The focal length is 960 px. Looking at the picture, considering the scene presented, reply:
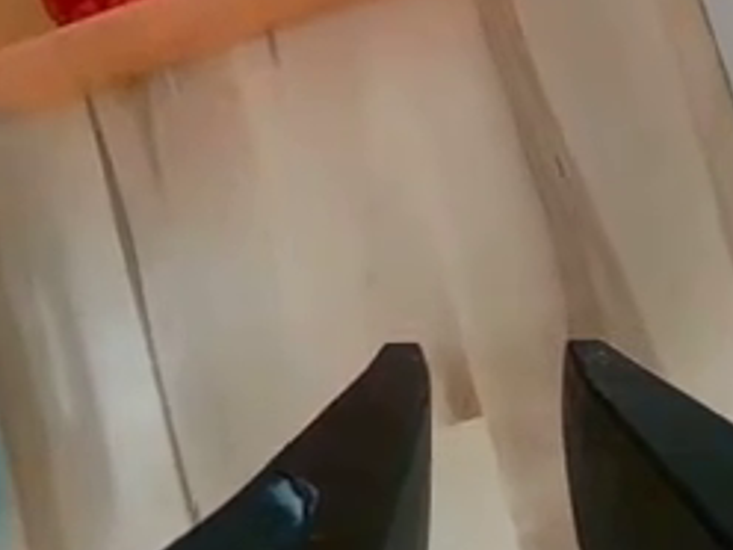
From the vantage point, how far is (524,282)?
283 millimetres

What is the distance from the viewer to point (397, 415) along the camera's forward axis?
0.278ft

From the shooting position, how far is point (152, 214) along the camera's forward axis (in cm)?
27.8

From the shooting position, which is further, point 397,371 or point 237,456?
point 237,456

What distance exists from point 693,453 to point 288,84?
0.224m

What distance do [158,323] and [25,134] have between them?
66 mm

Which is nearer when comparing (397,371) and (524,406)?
(397,371)

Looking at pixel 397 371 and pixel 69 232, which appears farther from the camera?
pixel 69 232

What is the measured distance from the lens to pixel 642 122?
29.0cm

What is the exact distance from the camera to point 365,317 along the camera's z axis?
279 millimetres

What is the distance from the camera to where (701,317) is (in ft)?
0.938

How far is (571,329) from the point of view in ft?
0.929

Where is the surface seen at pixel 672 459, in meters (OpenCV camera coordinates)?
(0.025, 0.015, 0.076)

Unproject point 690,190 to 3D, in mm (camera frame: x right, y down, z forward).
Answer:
(100, -26, 289)

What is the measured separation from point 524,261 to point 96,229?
12.4 centimetres

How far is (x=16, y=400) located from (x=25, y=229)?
4.7 cm

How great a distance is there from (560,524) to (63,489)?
0.139 m

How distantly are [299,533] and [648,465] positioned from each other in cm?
3.2

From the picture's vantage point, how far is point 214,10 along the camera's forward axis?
0.239 m

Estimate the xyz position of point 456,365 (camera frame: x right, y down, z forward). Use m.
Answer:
(0.027, 0.026, 0.280)

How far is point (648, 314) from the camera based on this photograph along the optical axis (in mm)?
285
